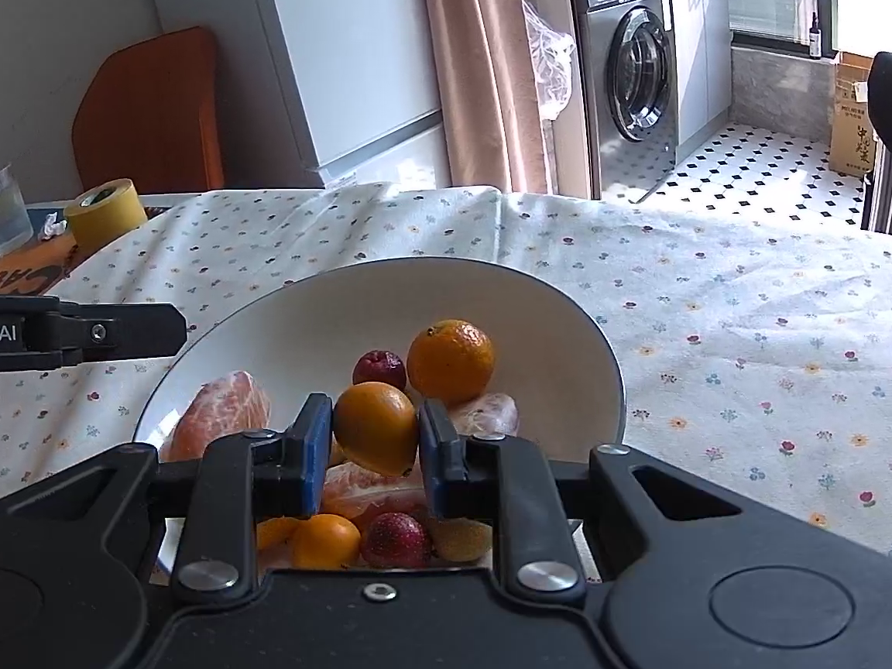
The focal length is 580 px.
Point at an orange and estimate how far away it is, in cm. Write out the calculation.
Location: (450, 361)
Endpoints: (411, 345), (490, 377)
Apparent span = √((490 − 411)² + (377 − 345)²) = 85 px
Real span ≈ 3.8 cm
Depth = focal length × real span / apparent span = 580 × 3.8 / 85 = 25.9 cm
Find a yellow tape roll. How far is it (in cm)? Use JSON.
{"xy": [111, 211], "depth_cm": 51.2}
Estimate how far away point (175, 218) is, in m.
0.525
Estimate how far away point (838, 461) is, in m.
0.175
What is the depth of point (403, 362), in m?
0.271
